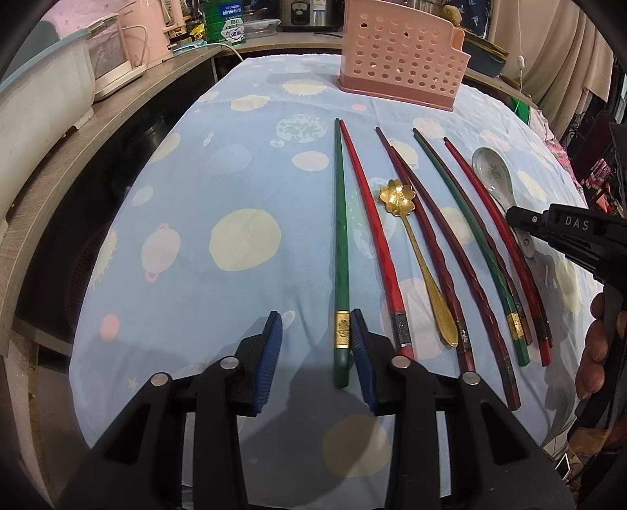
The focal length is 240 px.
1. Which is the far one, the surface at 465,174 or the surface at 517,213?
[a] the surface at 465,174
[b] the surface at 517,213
[a] the surface at 465,174
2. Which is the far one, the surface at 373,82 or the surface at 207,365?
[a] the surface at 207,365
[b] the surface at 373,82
[b] the surface at 373,82
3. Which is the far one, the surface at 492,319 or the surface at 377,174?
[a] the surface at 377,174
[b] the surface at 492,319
[a] the surface at 377,174
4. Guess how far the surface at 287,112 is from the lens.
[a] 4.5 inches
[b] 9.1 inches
[b] 9.1 inches
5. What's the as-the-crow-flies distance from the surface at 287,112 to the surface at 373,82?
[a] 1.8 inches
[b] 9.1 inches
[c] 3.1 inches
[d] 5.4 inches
[d] 5.4 inches
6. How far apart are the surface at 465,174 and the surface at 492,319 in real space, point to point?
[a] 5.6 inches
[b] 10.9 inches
[a] 5.6 inches
